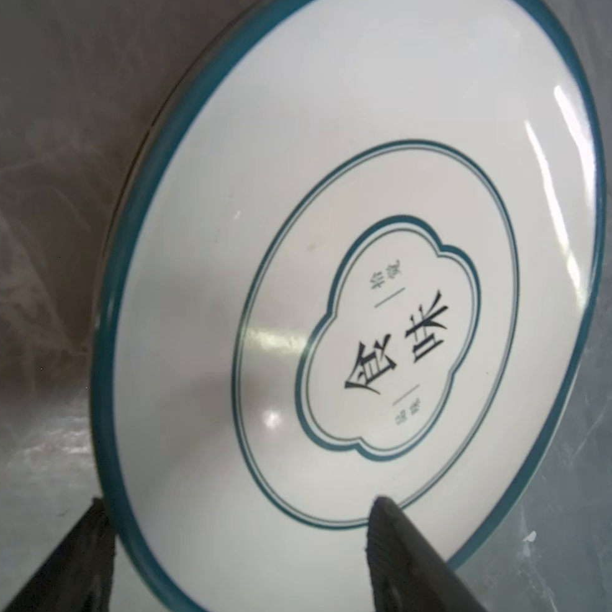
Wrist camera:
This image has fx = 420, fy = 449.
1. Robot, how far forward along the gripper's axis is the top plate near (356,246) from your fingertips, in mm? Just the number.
49
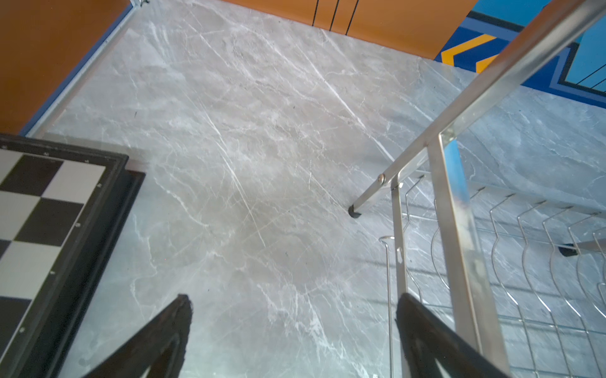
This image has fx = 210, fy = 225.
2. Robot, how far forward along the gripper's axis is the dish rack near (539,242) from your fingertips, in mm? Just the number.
169
